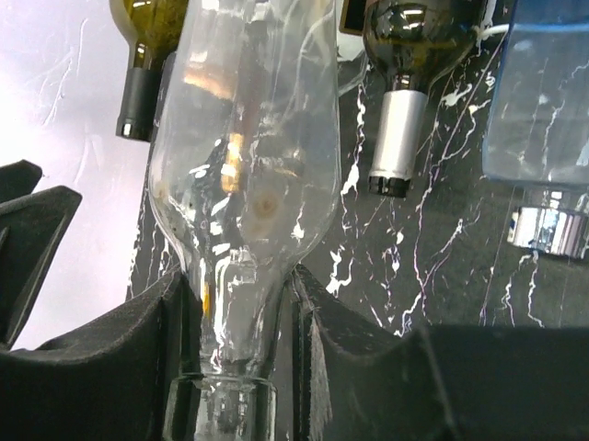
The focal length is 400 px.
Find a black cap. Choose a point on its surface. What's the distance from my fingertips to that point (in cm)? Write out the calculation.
Where the fingertips would meet: pixel (239, 271), depth: about 14.9 cm
Black cap: pixel (390, 187), depth: about 26.7 cm
Ahead = object depth - fingertip depth = 26.7 - 14.9 = 11.8 cm
Right of the fingertips: about 9.5 cm
Down from the fingertips: about -4.2 cm
Distance = sqrt(ahead^2 + right^2 + down^2) = sqrt(11.8^2 + 9.5^2 + (-4.2)^2) = 15.7 cm
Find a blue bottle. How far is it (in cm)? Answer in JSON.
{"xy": [567, 140], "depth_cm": 18.9}
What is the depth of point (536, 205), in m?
0.203
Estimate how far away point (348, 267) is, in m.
0.345
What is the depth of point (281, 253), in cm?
11.9
